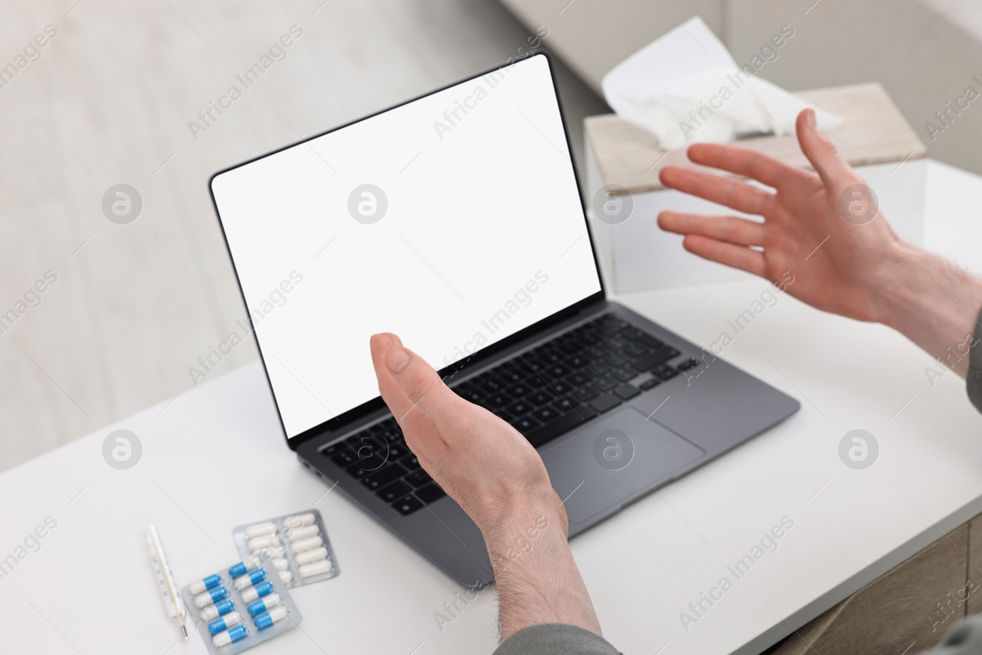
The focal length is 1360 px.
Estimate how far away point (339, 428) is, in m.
0.932
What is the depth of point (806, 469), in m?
0.884
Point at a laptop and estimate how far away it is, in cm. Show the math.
Position in the image: (471, 309)
Endpoints: (259, 157), (687, 471)
Size in pixels = sqrt((687 - 259)^2 + (471 - 157)^2) = 531 px
True size: about 36.4 cm
Distance from the camera = focal length * true size / size in pixels = 1360 * 36.4 / 531 = 93.2 cm
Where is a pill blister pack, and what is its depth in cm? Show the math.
Position in the image: (291, 547)
Endpoints: (234, 530), (337, 563)
Size in pixels = sqrt((337 - 234)^2 + (563 - 530)^2) = 108 px
True size: about 6.9 cm
Distance from the camera = focal length * true size / size in pixels = 1360 * 6.9 / 108 = 86.9 cm
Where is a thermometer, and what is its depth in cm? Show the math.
Position in the image: (166, 581)
Endpoints: (148, 527), (186, 638)
Size in pixels = sqrt((186 - 148)^2 + (638 - 527)^2) = 117 px
True size: about 7.4 cm
Distance from the camera = focal length * true size / size in pixels = 1360 * 7.4 / 117 = 86.0 cm
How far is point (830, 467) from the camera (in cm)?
88.3
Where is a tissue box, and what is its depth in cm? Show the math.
Position in the image: (643, 186)
Endpoints: (590, 219), (923, 145)
Size in pixels = sqrt((923 - 590)^2 + (219 - 145)^2) = 341 px
True size: about 27.4 cm
Distance from the camera = focal length * true size / size in pixels = 1360 * 27.4 / 341 = 109.3 cm
